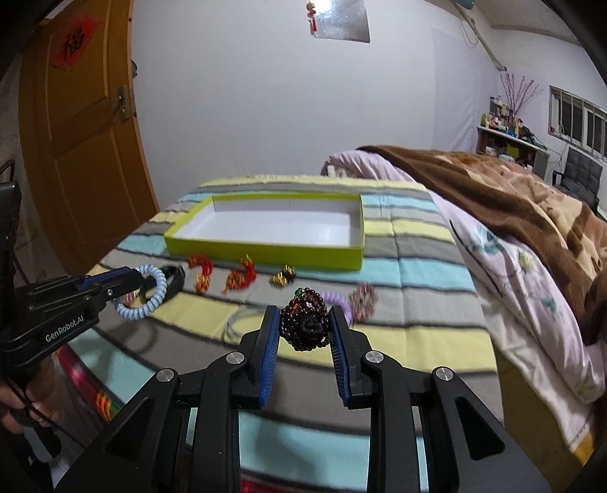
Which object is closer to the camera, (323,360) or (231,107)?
(323,360)

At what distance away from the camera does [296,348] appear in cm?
11.9

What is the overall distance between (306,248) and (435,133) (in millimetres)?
1910

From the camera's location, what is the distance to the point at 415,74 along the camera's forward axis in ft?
3.847

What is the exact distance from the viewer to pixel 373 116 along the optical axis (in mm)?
1330

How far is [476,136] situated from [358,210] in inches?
89.72

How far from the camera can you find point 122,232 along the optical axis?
1.028m

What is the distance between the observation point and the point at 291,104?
1.191 metres

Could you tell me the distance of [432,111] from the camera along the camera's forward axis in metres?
1.366

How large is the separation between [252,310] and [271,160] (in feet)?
4.347

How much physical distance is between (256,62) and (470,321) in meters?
1.499

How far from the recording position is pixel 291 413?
0.457 feet

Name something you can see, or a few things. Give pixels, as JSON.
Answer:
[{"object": "brown blanket", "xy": [512, 205]}, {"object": "wooden door", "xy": [80, 144]}, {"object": "dark red bead bracelet", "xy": [304, 322]}]

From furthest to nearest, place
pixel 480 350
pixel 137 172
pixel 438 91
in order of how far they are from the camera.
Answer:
pixel 438 91
pixel 137 172
pixel 480 350

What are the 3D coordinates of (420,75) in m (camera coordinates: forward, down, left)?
(1.180, -1.340, -0.889)

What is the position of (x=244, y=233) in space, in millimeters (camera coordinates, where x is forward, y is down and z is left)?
(348, -33, 87)

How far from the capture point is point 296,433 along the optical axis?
126 mm

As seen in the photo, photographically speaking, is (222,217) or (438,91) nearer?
(222,217)
